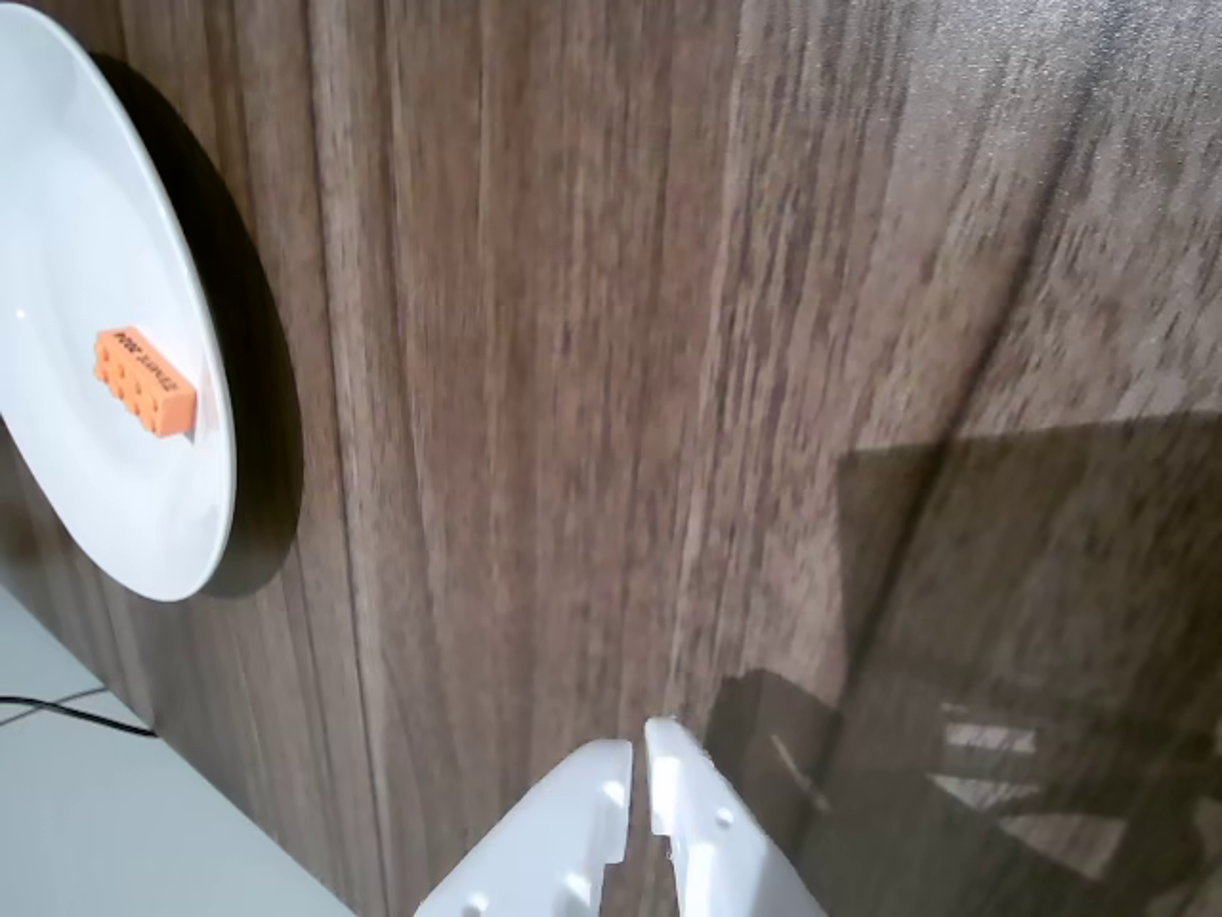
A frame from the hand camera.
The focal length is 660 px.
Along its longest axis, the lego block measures 1.6 inches.
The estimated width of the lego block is 0.8 inches.
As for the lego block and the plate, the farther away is the plate.
